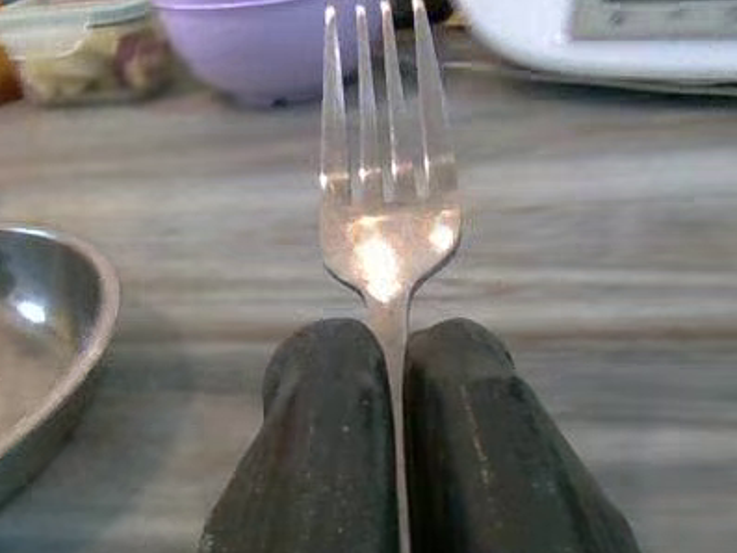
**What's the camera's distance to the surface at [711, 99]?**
38 cm

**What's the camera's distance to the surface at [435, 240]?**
13 cm

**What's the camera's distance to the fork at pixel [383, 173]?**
15 cm

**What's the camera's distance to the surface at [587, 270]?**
26 cm

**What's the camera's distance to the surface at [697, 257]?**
26 cm

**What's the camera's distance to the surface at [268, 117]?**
42 cm

